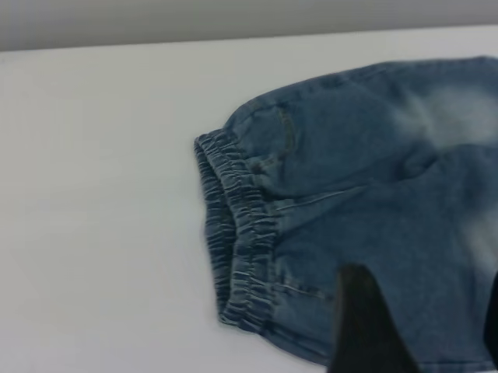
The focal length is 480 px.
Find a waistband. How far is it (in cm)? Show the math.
Pixel: (241, 232)
Endpoints: (205, 235), (274, 226)
Size in the image = sqrt((274 - 205)^2 + (235 - 226)^2) = 70 px
Actual size ≈ 7.3 cm
Distance from the camera = focal length * actual size / size in the image = 480 * 7.3 / 70 = 50.1 cm
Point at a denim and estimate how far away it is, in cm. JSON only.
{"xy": [366, 166], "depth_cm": 55.8}
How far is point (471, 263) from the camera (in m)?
0.497
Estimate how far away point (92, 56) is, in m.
0.645
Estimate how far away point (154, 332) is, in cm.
45.5
